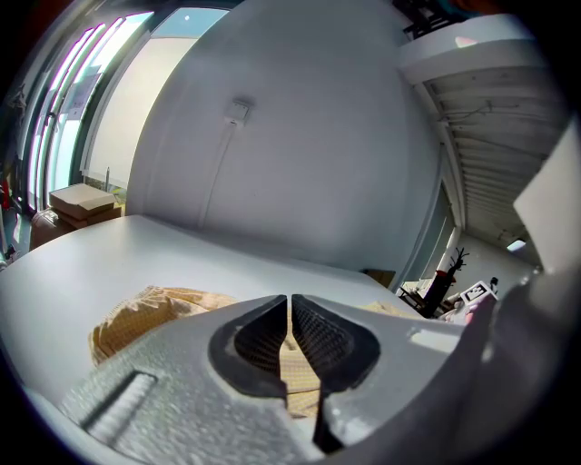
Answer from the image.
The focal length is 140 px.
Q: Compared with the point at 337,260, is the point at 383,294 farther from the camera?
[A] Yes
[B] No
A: B
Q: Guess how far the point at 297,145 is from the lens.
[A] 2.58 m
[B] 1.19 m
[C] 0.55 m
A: C
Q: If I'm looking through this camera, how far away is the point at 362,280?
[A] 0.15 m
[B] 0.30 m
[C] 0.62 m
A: C
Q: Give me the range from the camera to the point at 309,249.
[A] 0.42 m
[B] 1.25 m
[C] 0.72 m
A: C
